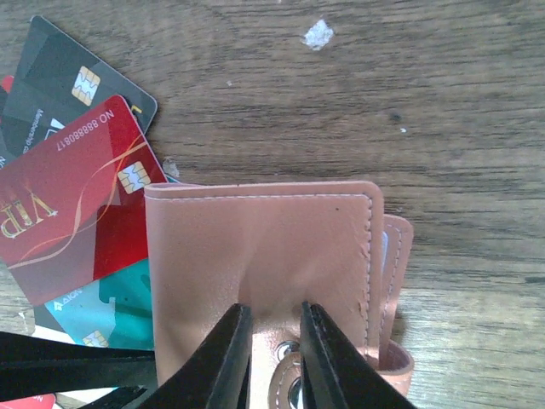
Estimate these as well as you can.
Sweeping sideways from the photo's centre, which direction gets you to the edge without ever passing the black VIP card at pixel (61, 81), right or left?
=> right
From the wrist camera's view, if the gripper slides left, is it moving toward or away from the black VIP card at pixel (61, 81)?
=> toward
